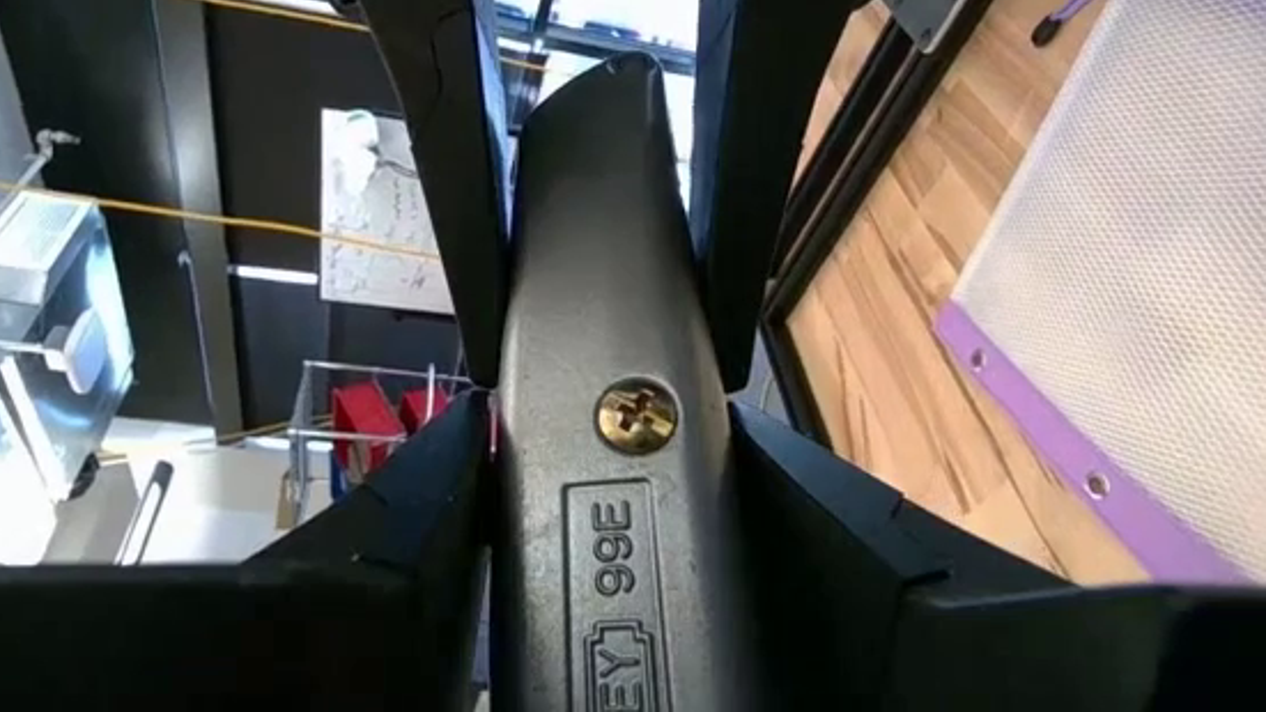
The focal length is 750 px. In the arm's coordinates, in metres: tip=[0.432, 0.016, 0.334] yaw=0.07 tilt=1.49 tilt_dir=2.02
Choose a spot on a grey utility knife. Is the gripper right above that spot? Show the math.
Grey utility knife: pixel (587, 345)
Going straight down, the gripper lands: right of the image
Gap right in the image ~ 0.021 m (as if seen from straight overhead; perspective puts the point's pixel left of the landing spot)
Gap up in the image ~ -0.003 m
Image right, in the arm's axes = (cos(yaw), sin(yaw)) = (cos(0.07), sin(0.07)) = (0.998, 0.070)
Image up, in the arm's axes = (-sin(yaw), cos(yaw)) = (-0.070, 0.998)
Move = gap right * image right + gap up * image up = 0.021 * (0.998, 0.070) + (-0.003) * (-0.070, 0.998) = (0.021, -0.002) m
Target = tip + move = (0.432, 0.016) + (0.021, -0.002) = (0.453, 0.014) m
Length of the move = sqrt(0.021**2 + (-0.002)**2) = 0.021 m
Lined up (within 0.02 m)? 0.021 >= 0.02, so no
